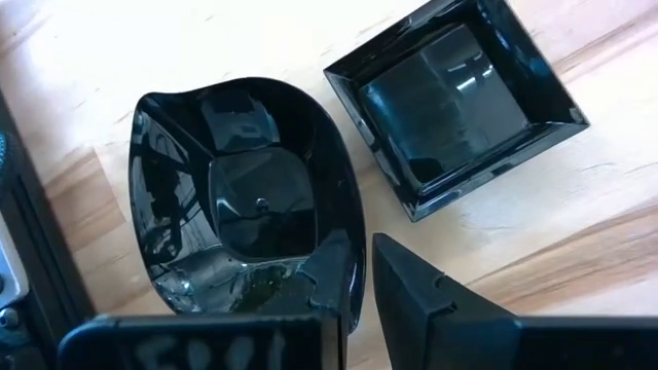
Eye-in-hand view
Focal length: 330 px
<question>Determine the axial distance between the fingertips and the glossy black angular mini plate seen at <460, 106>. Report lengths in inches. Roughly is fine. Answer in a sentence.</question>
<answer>The axial distance from the jaws to the glossy black angular mini plate seen at <460, 106> is 1 in.</answer>
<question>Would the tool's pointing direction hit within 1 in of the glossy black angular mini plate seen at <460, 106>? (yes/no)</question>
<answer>No.</answer>
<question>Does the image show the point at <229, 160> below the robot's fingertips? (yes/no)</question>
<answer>No.</answer>
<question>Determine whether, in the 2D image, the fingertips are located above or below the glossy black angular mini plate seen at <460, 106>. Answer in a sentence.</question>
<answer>In the 2D image, the fingertips are below the glossy black angular mini plate seen at <460, 106>.</answer>
